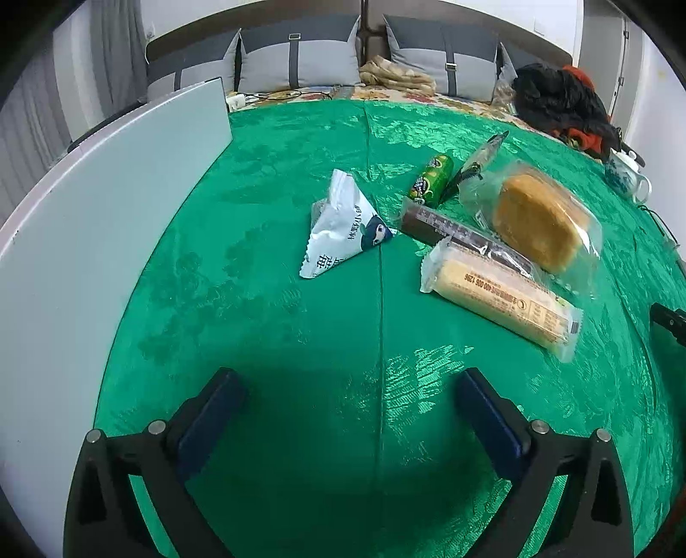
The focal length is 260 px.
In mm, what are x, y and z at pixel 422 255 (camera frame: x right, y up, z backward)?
(48, 25, -163)

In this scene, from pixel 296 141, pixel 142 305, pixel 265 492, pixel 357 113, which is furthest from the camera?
pixel 357 113

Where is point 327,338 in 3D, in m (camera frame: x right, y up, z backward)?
(-0.010, -0.022, -0.130)

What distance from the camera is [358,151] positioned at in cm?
26.0

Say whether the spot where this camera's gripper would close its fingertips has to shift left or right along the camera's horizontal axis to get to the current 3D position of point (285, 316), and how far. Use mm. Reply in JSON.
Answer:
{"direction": "left", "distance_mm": 32}

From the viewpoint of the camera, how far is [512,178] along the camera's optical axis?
144mm

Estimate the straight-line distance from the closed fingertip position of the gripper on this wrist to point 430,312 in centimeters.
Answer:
5.2

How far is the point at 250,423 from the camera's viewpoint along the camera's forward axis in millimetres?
104

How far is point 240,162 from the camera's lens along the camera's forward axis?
0.839 ft

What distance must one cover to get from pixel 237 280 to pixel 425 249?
122 millimetres

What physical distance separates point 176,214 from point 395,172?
21.3 centimetres

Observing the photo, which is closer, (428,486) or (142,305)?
(428,486)

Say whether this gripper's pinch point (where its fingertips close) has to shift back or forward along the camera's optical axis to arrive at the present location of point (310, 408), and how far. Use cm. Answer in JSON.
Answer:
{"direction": "back", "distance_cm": 2.2}

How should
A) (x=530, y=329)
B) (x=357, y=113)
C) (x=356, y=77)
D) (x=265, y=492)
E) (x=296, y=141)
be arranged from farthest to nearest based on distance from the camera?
(x=356, y=77), (x=357, y=113), (x=296, y=141), (x=530, y=329), (x=265, y=492)

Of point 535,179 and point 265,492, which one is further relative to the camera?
point 535,179

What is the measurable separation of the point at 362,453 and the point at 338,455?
1.0 centimetres

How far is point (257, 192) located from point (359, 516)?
0.238 m

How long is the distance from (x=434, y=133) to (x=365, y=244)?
0.911 ft

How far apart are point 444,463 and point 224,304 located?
0.141 metres

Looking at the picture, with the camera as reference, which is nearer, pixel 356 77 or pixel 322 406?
pixel 322 406

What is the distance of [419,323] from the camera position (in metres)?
0.134

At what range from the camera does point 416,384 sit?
11.5 cm

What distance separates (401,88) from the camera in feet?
2.783

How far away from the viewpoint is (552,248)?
13.7 cm

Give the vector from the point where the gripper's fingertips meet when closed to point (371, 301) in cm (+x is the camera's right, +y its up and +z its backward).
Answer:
(1.4, 3.1, -1.2)

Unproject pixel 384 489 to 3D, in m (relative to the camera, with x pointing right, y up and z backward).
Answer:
(0.016, -0.080, -0.087)

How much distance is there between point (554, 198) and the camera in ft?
0.437
